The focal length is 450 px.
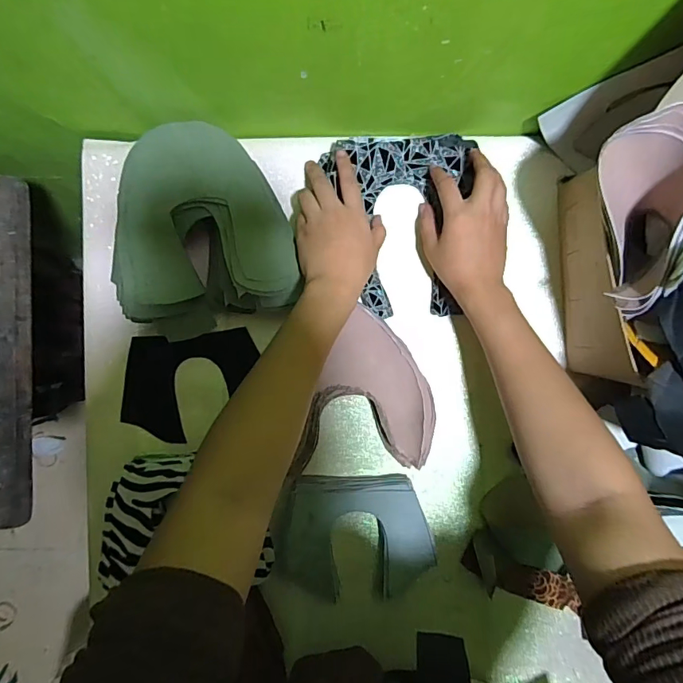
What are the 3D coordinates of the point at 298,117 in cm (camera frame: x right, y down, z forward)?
(-4.2, -22.1, 44.5)

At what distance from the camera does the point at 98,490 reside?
0.477 m

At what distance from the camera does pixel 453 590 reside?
48.7cm

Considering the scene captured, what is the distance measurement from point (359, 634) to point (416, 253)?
41.7 centimetres

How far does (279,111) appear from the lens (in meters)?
0.437

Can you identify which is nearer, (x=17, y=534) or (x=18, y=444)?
(x=18, y=444)

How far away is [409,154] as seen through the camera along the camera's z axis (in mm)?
463

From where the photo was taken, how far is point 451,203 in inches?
16.77

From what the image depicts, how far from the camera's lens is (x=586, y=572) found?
29.7 cm

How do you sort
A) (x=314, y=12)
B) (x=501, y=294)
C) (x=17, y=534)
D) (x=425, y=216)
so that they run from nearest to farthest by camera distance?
1. (x=314, y=12)
2. (x=501, y=294)
3. (x=425, y=216)
4. (x=17, y=534)

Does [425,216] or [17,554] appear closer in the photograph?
[425,216]

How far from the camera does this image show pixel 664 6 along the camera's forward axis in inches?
11.41

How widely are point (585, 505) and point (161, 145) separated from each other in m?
0.466

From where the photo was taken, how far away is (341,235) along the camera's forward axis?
0.417 m

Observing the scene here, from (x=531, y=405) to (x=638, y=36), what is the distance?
277 millimetres

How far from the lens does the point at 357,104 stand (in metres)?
0.410

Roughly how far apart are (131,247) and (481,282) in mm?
329

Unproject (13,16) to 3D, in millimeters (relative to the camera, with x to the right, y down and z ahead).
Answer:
(-222, -220, 305)

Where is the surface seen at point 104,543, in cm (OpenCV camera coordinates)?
(-23.8, 20.3, 45.3)

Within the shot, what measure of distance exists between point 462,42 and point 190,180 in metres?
0.262

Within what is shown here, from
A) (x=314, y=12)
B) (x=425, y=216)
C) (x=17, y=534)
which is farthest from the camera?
(x=17, y=534)

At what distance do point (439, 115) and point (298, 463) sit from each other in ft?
1.229

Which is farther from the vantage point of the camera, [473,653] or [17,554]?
[17,554]
